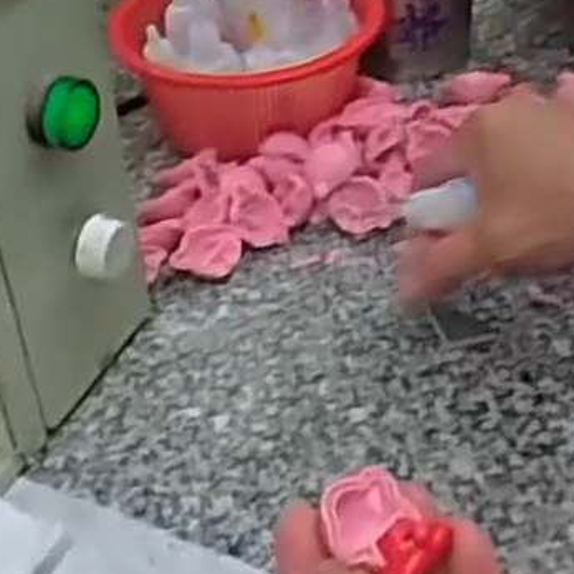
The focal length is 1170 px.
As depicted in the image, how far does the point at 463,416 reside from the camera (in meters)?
0.503

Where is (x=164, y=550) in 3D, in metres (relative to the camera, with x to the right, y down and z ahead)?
(-0.047, 0.100, 0.454)

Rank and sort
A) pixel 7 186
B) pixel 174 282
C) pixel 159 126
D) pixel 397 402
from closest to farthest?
pixel 7 186
pixel 397 402
pixel 174 282
pixel 159 126

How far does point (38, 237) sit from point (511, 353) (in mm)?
214

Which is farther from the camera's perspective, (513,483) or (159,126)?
(159,126)

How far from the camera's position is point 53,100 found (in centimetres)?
42.7

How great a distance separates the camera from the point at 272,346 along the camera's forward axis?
541 millimetres

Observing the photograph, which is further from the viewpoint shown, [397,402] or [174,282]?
[174,282]

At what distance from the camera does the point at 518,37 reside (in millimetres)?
750

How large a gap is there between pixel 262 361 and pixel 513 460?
0.388 feet

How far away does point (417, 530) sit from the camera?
323mm

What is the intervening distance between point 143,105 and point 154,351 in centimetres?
21.5

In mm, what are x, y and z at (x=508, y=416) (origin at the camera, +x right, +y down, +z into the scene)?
(91, 53, 501)

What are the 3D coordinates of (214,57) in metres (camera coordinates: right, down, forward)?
(-0.039, -0.123, 0.618)

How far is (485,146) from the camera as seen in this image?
1.556 feet

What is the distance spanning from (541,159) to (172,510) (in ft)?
0.659

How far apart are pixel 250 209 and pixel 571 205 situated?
0.186m

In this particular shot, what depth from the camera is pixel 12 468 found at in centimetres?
48.3

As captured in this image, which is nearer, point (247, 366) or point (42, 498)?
point (42, 498)

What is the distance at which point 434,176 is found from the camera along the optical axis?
19.45 inches

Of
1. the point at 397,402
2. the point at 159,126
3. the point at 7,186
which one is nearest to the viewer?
the point at 7,186

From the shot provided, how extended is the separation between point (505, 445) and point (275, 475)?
0.308 ft

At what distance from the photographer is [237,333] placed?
1.801 ft
